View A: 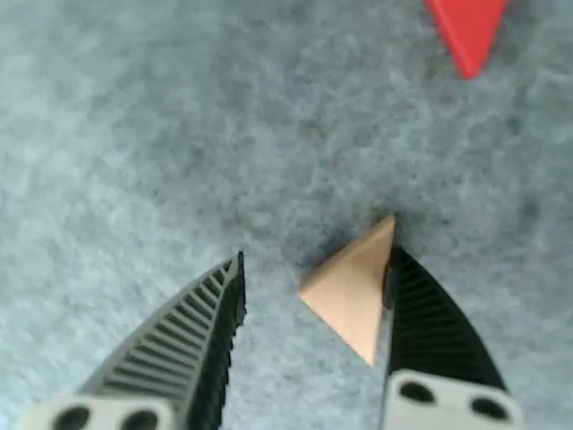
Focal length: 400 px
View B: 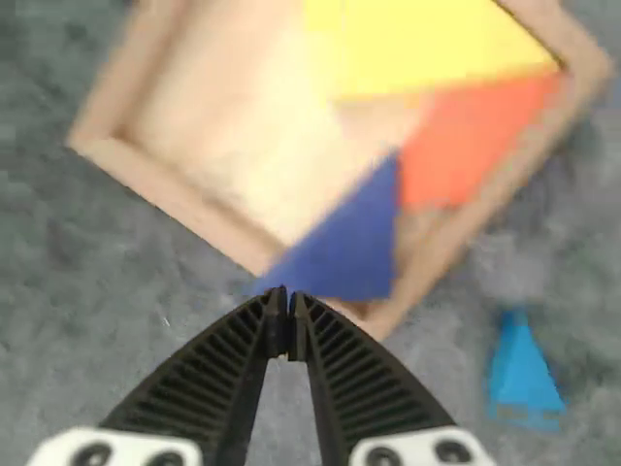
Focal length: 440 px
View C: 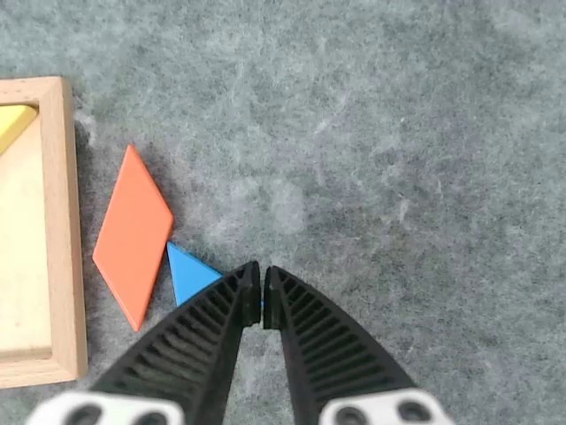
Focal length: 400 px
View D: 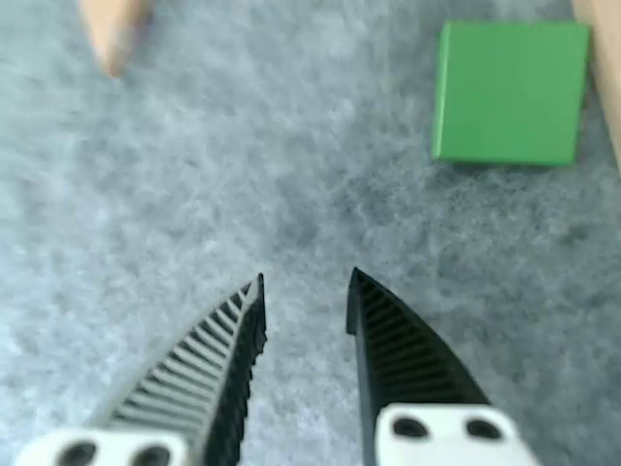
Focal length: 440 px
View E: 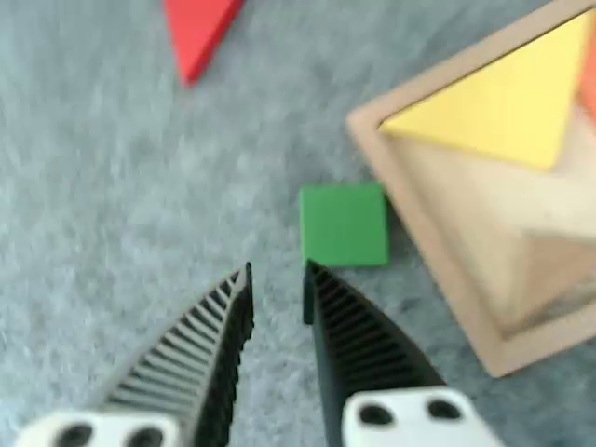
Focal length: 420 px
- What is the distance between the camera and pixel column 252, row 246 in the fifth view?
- 18 cm
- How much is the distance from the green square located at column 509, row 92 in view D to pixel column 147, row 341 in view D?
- 14 cm
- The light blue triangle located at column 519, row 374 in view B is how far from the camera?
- 16 cm
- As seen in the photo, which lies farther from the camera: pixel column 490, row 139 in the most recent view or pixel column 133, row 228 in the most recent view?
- pixel column 133, row 228 in the most recent view
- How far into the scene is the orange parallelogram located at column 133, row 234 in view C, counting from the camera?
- 16 cm
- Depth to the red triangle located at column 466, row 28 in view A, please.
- 10 cm
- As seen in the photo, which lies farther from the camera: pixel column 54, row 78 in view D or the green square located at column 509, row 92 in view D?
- pixel column 54, row 78 in view D
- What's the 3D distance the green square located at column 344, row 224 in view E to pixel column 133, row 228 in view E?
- 10 cm
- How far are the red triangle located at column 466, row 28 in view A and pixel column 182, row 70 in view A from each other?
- 8 cm
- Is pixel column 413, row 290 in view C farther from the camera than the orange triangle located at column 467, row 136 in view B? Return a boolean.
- true
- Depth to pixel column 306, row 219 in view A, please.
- 13 cm
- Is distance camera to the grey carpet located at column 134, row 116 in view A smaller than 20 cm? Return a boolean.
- true
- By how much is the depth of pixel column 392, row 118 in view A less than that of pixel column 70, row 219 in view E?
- 9 cm
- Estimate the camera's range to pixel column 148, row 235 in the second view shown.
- 16 cm
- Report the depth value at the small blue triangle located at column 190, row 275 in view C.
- 16 cm
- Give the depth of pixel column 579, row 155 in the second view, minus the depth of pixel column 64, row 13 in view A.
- 3 cm
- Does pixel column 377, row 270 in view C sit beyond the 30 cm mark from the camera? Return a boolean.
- false
